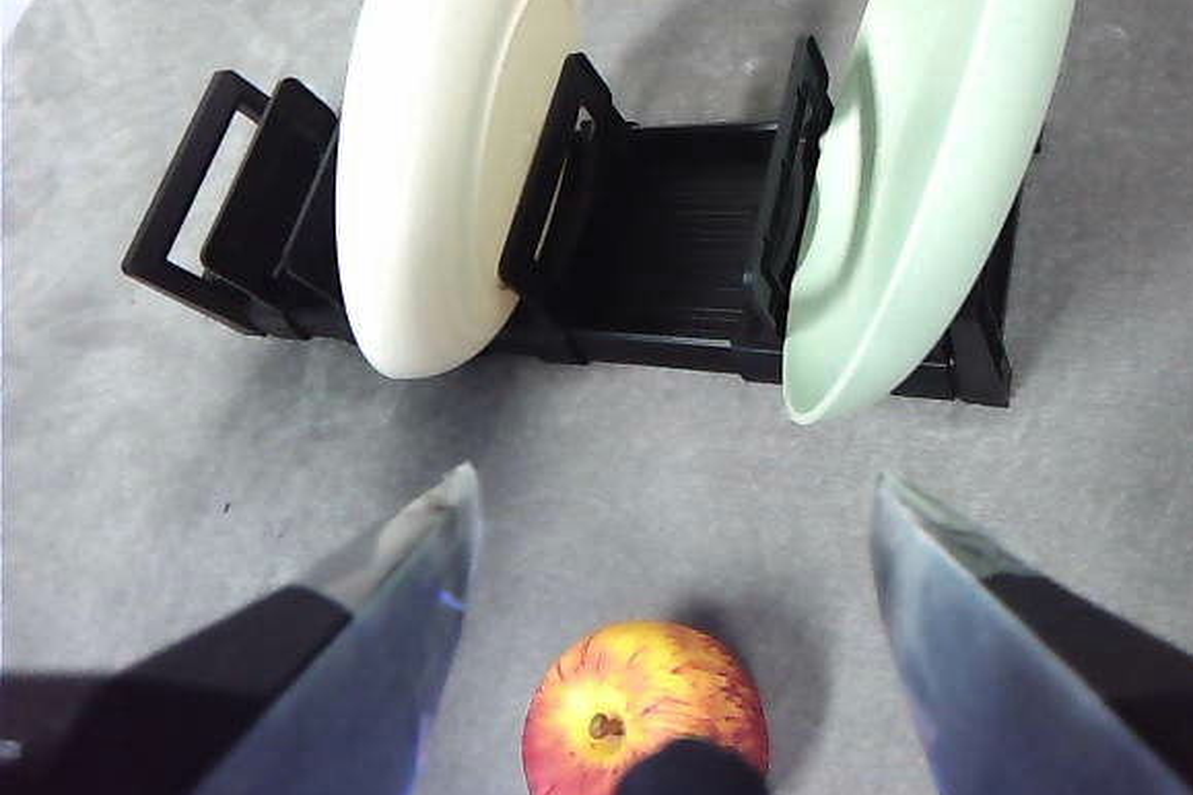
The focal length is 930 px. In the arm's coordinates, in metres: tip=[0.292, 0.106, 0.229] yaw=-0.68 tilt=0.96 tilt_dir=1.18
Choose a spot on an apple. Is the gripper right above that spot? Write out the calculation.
Apple: at (643, 684)
Spot straight below the gripper: (927, 739)
Error right in the image ≈ -0.071 m
Error up in the image ≈ 0.010 m
Image right, in the arm's axes = (cos(yaw), sin(yaw)) = (cos(-0.68), sin(-0.68)) = (0.778, -0.629)
Image up, in the arm's axes = (-sin(yaw), cos(yaw)) = (0.629, 0.778)
Move = error right × image right + error up × image up = -0.071 × (0.778, -0.629) + 0.010 × (0.629, 0.778) = (-0.049, 0.052) m
New position = tip + move = (0.292, 0.106) + (-0.049, 0.052) = (0.243, 0.158) m
Distance to move = √((-0.049)² + 0.052²) = 0.071 m
Lined up (within 0.02 m)? 0.071 ≥ 0.02, so no
